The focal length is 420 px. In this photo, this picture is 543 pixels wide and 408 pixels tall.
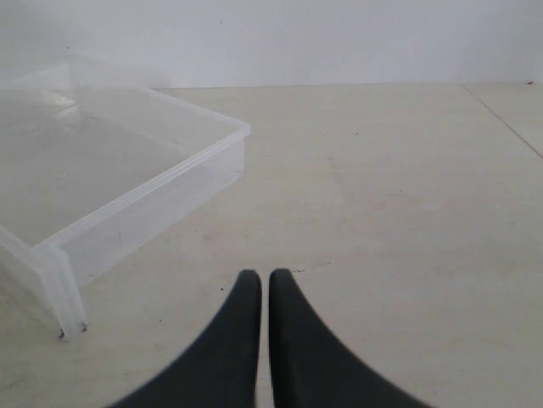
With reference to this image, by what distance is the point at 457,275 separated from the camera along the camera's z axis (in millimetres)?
352

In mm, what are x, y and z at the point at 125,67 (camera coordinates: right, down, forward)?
(-219, -180, 641)

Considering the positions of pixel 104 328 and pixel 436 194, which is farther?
pixel 436 194

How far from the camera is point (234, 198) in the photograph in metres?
0.432

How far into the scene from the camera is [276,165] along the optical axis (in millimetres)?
484

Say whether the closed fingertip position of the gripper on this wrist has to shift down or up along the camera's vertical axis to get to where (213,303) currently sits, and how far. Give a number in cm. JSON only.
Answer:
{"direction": "down", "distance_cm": 5.8}

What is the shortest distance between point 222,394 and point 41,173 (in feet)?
1.536

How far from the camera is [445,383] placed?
276 mm

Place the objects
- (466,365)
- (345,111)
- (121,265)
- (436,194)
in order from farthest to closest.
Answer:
(345,111), (436,194), (121,265), (466,365)

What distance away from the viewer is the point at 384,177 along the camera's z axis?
0.469m

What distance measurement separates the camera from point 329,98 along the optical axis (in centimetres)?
64.2

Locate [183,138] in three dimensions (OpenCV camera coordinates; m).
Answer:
(-0.104, -0.058, 0.504)

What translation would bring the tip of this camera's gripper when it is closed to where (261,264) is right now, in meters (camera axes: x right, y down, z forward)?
(-0.007, 0.035, 0.237)

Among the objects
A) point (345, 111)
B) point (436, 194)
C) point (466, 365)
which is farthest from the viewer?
point (345, 111)

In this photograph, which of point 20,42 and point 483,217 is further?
point 20,42

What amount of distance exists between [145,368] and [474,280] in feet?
0.866

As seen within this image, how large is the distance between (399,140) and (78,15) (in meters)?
0.472

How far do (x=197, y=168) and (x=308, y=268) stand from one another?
13.7 cm

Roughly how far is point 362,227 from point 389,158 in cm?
13.6

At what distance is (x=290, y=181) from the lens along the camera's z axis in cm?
45.9

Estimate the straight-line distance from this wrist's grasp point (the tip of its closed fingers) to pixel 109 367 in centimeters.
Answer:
21.2

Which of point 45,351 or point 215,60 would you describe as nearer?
point 45,351

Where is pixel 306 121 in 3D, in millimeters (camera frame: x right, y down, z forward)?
(51, -90, 577)

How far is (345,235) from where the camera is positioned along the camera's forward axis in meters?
0.390

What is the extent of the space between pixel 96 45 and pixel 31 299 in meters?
0.421

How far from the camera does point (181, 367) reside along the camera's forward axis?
72 millimetres

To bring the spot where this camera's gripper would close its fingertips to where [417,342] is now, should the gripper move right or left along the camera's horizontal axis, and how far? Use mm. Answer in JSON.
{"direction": "right", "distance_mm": 106}
